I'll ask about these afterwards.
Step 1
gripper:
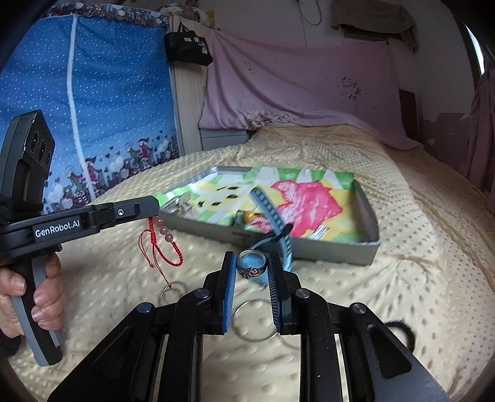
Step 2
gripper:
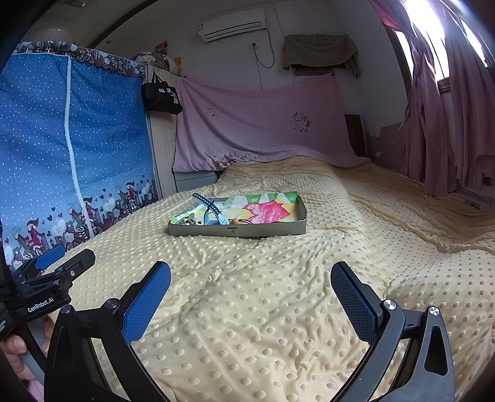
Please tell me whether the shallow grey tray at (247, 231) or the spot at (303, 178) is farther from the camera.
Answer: spot at (303, 178)
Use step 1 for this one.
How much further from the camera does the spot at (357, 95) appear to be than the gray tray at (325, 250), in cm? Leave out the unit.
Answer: 98.6
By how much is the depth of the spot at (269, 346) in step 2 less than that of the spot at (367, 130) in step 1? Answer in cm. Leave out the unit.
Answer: 83.3
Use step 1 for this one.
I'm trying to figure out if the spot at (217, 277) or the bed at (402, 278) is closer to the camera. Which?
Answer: spot at (217, 277)
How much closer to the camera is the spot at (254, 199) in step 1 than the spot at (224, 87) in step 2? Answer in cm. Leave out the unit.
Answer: 157.9
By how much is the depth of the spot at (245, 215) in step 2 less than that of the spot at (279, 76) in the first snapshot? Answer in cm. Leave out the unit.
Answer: 78.3
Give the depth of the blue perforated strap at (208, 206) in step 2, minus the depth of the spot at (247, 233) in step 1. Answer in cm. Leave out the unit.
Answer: 22.0
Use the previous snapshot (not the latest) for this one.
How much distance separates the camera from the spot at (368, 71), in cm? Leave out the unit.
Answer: 105.2
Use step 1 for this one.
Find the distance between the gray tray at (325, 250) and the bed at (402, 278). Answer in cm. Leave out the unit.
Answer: 10.9
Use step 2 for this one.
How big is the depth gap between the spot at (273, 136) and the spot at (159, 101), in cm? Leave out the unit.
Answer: 50.2
